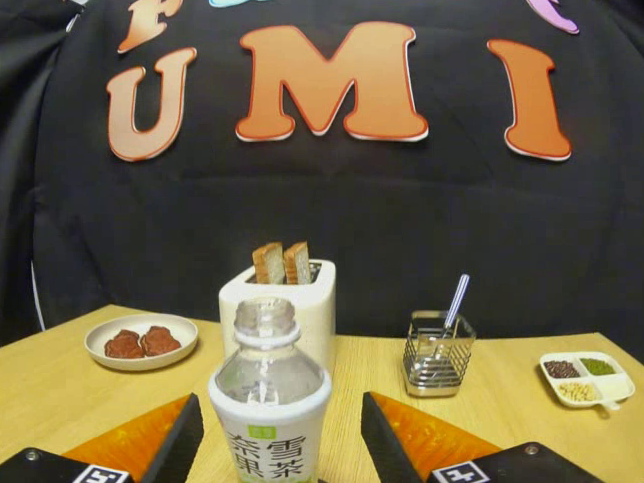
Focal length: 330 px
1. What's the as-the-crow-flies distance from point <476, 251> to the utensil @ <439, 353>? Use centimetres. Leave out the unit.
23.6
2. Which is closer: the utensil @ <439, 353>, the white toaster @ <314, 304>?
white toaster
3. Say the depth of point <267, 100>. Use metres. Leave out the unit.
0.523
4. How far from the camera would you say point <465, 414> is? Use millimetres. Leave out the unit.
283
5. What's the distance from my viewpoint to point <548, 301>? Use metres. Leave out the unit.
0.488
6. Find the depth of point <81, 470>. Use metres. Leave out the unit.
0.052
